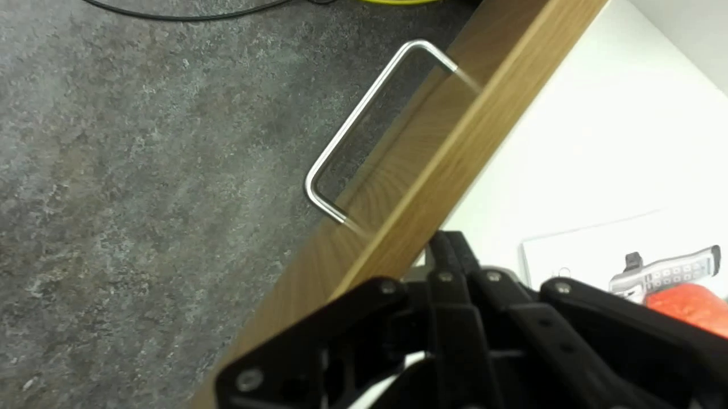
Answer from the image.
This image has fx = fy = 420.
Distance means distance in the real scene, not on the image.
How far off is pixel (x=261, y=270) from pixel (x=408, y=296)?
About 37.8 inches.
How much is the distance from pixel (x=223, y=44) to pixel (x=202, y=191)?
About 13.4 inches.
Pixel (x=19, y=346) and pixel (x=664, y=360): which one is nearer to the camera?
Pixel (x=664, y=360).
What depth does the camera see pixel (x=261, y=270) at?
About 40.7 inches.
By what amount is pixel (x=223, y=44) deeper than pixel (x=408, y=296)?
About 32.4 inches.
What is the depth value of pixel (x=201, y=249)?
About 39.7 inches.
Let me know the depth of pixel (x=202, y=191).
About 38.8 inches.
